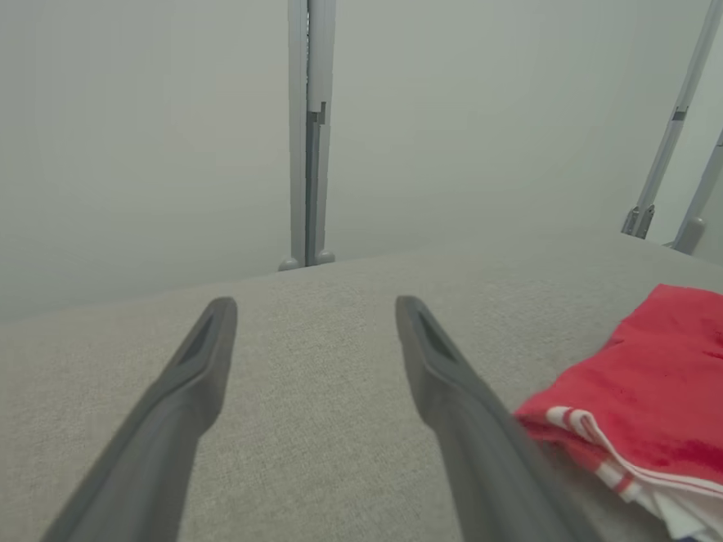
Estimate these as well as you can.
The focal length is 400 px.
Depth to the spot at pixel (245, 517), please. Answer: ~169 mm
Between the spot at pixel (17, 71) and the spot at pixel (529, 114), which is nearer the lens? Answer: the spot at pixel (17, 71)
Estimate depth: the spot at pixel (84, 425). Answer: ~203 mm
the camera and the spot at pixel (376, 132) more than 1500 mm apart? (yes/no) Answer: no
What's the depth to the spot at pixel (297, 537)? Answer: ~164 mm
